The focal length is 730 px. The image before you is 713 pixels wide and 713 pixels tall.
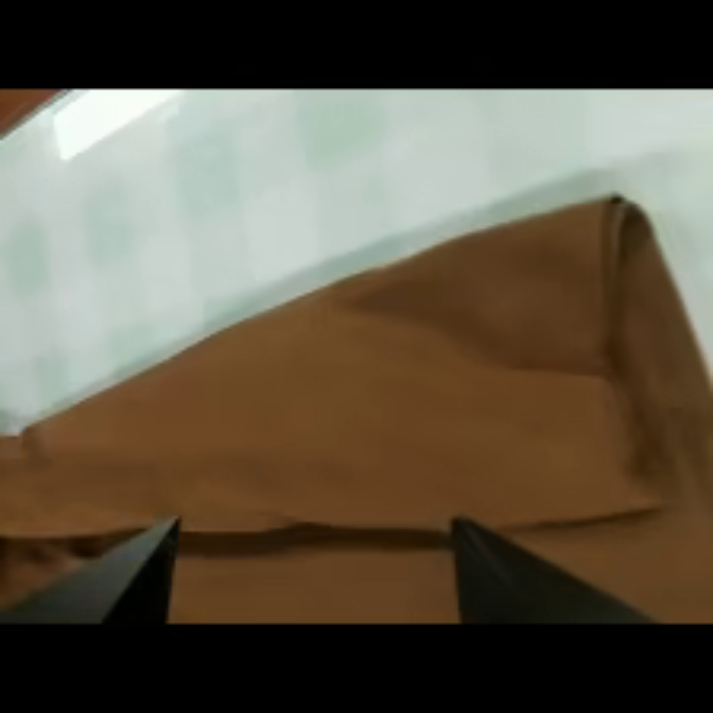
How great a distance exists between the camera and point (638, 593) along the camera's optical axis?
26.8 cm

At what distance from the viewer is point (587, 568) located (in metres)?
0.276

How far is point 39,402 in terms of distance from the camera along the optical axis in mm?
473

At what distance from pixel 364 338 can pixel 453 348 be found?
38mm

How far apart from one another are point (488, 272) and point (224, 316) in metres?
0.149

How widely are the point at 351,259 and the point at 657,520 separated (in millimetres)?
162

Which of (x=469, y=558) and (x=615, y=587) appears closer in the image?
(x=469, y=558)

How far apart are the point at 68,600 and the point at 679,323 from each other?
0.691 ft

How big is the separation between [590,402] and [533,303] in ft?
0.139

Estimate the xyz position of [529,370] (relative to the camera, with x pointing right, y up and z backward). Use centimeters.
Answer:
(8.6, 1.0, -28.5)

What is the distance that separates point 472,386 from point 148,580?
169 mm

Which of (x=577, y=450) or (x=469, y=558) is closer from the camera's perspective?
(x=469, y=558)

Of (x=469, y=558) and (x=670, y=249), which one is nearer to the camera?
(x=469, y=558)

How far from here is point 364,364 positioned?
1.010 ft

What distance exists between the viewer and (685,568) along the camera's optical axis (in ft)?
0.854

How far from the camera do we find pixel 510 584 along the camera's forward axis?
0.155 metres

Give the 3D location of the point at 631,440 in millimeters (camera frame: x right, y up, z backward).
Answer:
(116, -16, -264)

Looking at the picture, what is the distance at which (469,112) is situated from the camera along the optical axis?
285 mm

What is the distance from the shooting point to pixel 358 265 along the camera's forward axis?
32.3 centimetres

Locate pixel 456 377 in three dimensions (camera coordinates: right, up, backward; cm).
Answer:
(5.9, 0.8, -29.4)

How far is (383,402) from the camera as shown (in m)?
0.306
